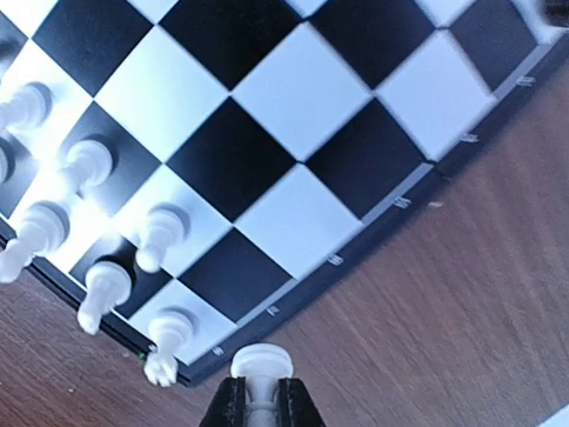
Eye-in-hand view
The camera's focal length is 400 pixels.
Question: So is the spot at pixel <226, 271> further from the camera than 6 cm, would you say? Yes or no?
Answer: Yes

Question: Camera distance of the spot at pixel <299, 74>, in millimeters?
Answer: 116 mm

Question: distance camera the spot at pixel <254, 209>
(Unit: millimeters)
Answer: 134 mm

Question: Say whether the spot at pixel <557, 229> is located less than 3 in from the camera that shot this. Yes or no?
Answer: No

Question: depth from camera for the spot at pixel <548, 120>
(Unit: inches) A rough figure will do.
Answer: 6 in

